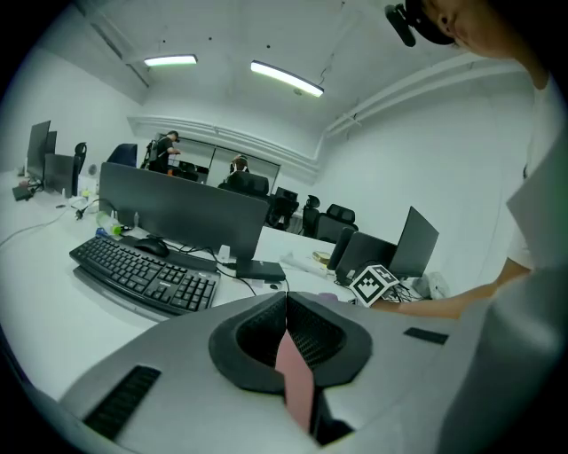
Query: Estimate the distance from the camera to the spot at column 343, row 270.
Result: 0.627m
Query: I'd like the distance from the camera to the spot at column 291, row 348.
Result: 0.236m
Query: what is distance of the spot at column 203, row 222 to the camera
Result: 0.435m
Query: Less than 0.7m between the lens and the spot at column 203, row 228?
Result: yep
